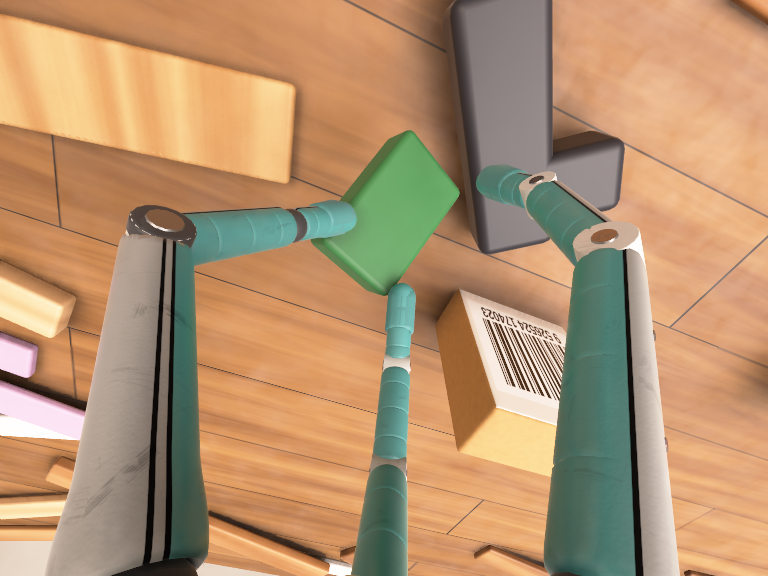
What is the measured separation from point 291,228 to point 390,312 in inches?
3.03

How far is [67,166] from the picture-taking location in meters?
0.277

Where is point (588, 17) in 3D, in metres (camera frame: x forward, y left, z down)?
(0.223, -0.130, -0.173)

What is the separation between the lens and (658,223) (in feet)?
0.969

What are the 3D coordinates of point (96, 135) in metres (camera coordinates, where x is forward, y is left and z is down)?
(0.255, 0.210, -0.111)

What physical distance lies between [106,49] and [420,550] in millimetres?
779

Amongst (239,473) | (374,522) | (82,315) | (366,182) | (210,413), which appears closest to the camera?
(374,522)

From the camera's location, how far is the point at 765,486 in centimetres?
50.2

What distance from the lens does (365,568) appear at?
9.0 centimetres

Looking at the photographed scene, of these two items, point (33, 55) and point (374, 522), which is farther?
point (33, 55)

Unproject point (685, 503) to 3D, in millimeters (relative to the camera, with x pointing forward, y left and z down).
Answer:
(529, -456, 326)

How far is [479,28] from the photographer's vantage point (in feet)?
0.626

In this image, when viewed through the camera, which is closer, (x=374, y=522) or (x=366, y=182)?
(x=374, y=522)

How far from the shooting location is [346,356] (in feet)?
1.247

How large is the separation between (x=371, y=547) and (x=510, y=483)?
49.8 cm

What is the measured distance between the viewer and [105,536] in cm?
4.0

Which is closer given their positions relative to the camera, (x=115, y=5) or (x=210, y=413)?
(x=115, y=5)

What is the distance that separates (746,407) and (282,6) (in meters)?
0.619

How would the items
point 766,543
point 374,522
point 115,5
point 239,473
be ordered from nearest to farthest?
point 374,522 < point 115,5 < point 239,473 < point 766,543

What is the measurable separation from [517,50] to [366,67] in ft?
0.323

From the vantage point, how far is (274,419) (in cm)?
43.8

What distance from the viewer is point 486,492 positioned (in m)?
0.520

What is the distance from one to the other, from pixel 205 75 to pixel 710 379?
565 mm
